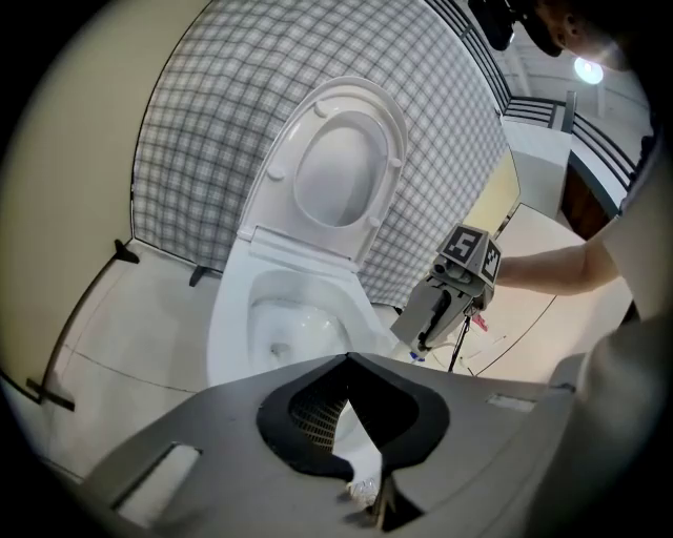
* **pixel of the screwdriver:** not in the image
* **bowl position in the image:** (280, 319)
